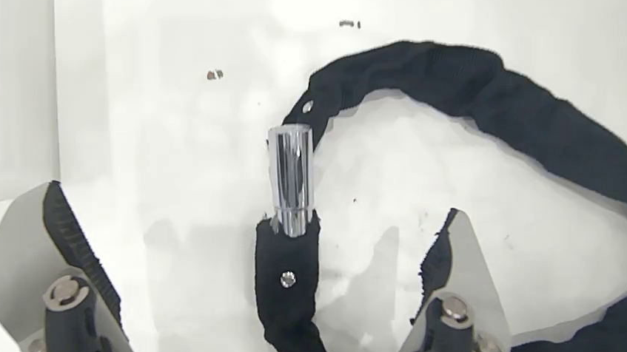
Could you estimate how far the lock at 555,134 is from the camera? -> 16 cm
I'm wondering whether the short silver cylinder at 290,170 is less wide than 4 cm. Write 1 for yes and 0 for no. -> 1
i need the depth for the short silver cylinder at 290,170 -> 15 cm
